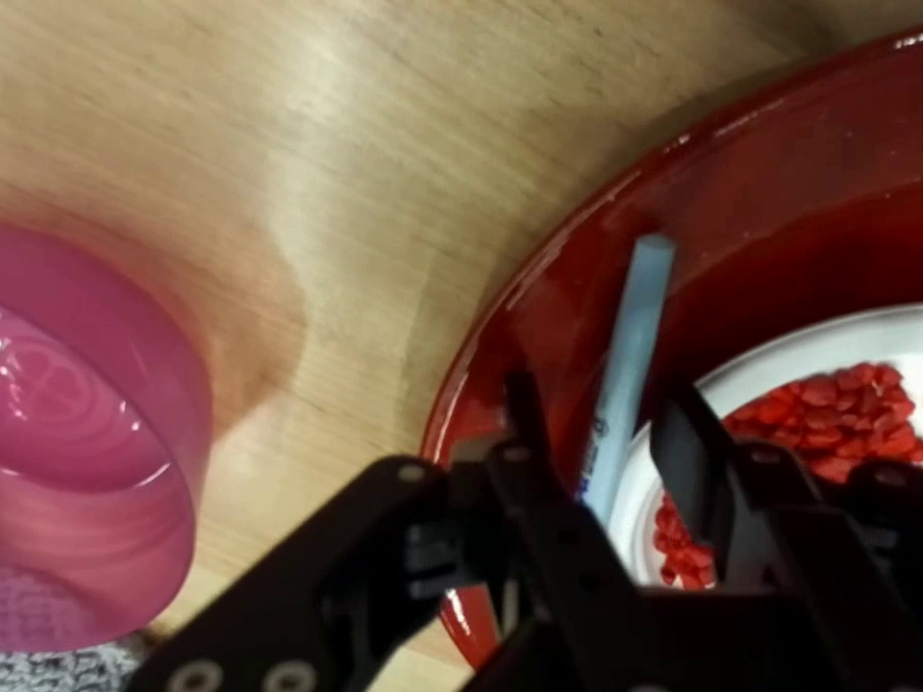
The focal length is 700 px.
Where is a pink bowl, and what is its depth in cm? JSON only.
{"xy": [34, 387], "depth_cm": 20.2}
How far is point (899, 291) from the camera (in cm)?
16.6
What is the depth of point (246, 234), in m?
0.175
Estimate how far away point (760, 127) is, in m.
0.133
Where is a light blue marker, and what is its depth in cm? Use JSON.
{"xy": [636, 325], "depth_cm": 15.3}
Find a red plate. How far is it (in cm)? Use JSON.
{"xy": [880, 188], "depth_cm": 14.6}
